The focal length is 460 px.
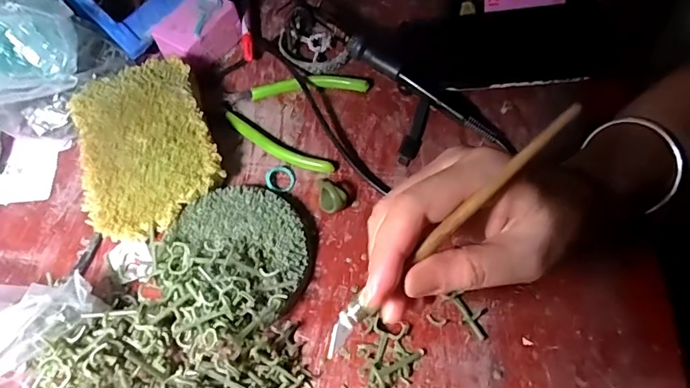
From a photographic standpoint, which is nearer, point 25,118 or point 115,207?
point 115,207

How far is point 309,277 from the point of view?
0.325m

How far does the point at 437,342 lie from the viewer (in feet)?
1.001

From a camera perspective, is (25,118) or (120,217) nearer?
(120,217)

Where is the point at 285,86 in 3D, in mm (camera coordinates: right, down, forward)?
(-53, -96, 407)

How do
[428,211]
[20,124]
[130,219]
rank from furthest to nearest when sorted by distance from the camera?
[20,124], [130,219], [428,211]

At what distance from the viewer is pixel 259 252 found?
0.317 metres

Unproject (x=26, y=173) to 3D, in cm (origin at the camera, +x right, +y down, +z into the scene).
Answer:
(-26.5, -1.7, 38.3)

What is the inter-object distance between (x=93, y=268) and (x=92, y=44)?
0.193m

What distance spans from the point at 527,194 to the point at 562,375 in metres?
0.146

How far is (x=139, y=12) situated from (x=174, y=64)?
0.080m

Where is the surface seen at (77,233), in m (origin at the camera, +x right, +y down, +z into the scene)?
(-0.208, 0.030, 0.358)

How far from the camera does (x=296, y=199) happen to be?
0.362m

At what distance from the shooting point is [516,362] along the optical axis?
0.977 feet

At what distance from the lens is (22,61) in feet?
1.097

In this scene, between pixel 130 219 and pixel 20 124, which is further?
pixel 20 124

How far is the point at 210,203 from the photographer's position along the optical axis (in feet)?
1.109

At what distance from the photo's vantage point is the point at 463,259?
20.8 centimetres

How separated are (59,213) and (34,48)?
126mm

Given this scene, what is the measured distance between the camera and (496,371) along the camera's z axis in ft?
0.971

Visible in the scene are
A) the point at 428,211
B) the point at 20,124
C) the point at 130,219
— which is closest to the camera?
the point at 428,211

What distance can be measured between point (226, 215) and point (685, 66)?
0.345m

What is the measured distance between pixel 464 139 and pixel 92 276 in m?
0.305
